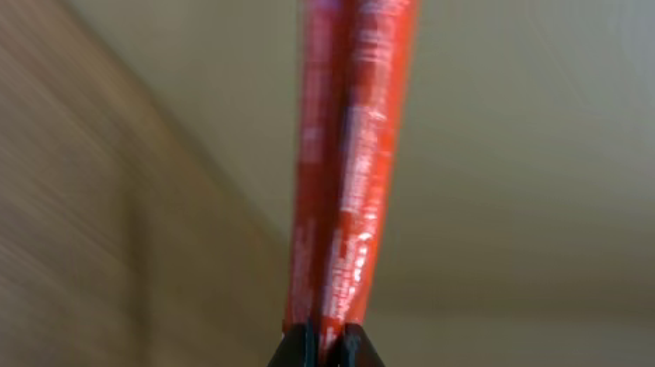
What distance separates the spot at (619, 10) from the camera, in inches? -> Roughly 7.4 in
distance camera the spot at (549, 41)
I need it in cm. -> Roughly 20.6 cm
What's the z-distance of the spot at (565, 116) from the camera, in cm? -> Roughly 24.7 cm
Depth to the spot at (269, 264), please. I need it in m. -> Roughly 0.430 m
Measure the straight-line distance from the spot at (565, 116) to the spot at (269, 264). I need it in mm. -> Roughly 283 mm
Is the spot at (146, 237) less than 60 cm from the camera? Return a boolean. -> True
